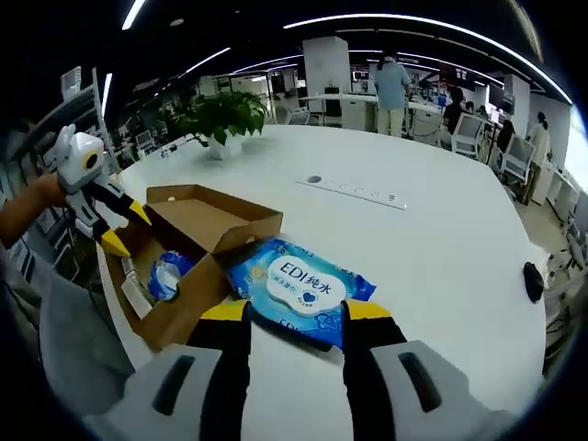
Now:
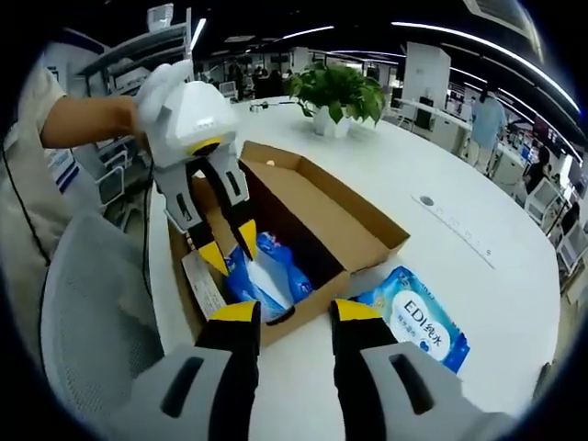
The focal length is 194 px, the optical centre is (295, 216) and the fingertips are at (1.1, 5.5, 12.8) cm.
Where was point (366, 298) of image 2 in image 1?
[241, 270]
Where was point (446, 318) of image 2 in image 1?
[332, 267]
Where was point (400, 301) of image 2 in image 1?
[275, 266]
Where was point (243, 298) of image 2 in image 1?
[159, 296]
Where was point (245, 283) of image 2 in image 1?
[158, 286]
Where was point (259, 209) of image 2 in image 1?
[164, 235]
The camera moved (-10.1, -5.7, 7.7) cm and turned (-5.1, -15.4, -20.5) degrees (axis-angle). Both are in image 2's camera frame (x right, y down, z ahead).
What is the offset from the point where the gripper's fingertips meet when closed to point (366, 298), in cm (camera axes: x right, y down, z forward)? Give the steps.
Same point in image 1: (241, 270)
Lens distortion: too large to triangulate
Depth ≈ 19.2 cm
Right of the camera ≈ 7.9 cm
Down from the camera ≈ 9.0 cm
Offset = (right, down, depth) - fingertips = (7.9, 9.0, 19.2) - (1.1, 5.5, 12.8) = (6.8, 3.5, 6.4) cm
Is that point where the fingertips would close? no
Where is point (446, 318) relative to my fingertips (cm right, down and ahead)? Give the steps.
Same point in image 1: (332, 267)
Lens distortion: too large to triangulate
Depth ≈ 16.7 cm
Right of the camera ≈ 19.5 cm
Down from the camera ≈ 13.1 cm
Offset = (right, down, depth) - fingertips = (19.5, 13.1, 16.7) - (1.1, 5.5, 12.8) = (18.4, 7.6, 3.9) cm
Is that point where the fingertips would close? no
